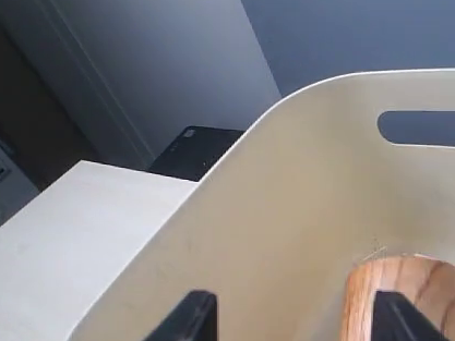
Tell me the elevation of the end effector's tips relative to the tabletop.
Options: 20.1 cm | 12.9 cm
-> 20.1 cm
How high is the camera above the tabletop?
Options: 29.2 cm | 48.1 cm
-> 29.2 cm
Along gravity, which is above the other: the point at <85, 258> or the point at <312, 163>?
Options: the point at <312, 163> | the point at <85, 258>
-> the point at <312, 163>
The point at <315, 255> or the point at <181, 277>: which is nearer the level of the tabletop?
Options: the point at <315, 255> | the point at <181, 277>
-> the point at <315, 255>
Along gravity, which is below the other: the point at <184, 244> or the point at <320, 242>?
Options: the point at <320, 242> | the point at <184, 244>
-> the point at <320, 242>
